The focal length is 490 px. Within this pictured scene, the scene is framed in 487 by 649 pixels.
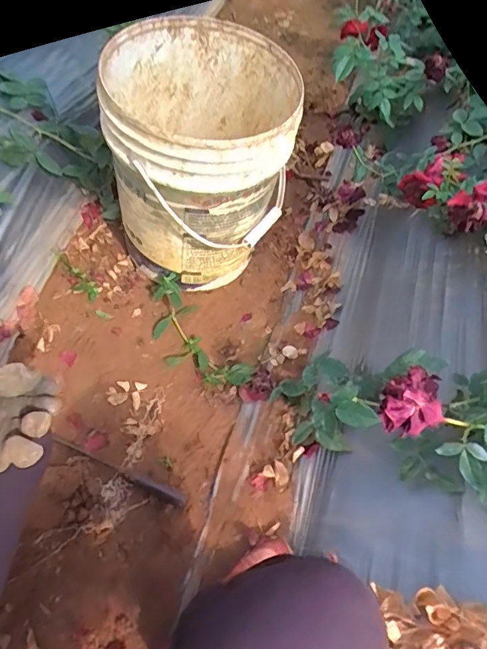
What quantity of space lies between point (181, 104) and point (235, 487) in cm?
70.6

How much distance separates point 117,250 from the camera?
987mm

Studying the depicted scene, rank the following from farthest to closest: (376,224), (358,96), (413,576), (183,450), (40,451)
(358,96) > (376,224) > (183,450) > (413,576) > (40,451)

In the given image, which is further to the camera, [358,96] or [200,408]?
[358,96]

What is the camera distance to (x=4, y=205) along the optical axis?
31.43 inches

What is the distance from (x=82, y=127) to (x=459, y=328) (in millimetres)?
884

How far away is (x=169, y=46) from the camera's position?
2.820 ft

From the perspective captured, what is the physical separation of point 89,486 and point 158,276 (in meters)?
0.392

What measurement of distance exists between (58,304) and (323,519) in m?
0.580

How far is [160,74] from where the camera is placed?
0.889 metres

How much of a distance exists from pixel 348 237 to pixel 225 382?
441 mm

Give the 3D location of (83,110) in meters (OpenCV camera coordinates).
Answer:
(-0.348, -0.465, 1.076)

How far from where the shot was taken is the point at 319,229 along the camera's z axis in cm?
110.0

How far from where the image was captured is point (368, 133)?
1.289 metres

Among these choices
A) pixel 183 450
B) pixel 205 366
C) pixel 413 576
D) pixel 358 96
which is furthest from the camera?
pixel 358 96

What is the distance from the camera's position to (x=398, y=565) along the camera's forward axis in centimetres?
60.7

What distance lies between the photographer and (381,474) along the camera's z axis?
67.2cm

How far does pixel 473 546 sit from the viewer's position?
565 millimetres

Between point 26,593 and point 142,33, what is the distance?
0.856 meters

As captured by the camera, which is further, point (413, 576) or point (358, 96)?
point (358, 96)

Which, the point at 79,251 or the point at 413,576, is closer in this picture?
the point at 413,576

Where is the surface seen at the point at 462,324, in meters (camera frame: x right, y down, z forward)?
(0.331, 0.001, 0.750)

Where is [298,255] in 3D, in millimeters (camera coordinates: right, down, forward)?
(116, -147, 1045)
